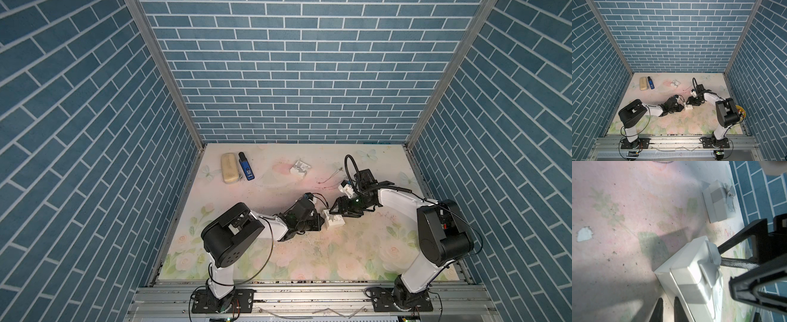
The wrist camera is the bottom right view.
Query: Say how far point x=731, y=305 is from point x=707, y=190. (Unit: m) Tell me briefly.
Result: Around 0.251 metres, point to point.
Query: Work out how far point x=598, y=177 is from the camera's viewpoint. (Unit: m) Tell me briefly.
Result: Roughly 0.078 metres from the viewpoint.
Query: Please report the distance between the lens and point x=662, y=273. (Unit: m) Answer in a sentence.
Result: It's 0.089 metres away.
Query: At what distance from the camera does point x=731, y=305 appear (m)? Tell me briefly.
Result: Somewhere near 0.223 metres.
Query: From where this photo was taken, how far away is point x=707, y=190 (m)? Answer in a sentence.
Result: I'd estimate 0.208 metres.
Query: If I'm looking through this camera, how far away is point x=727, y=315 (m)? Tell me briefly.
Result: About 0.201 metres.
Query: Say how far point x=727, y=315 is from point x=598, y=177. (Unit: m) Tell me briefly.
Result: 0.298 metres or so.
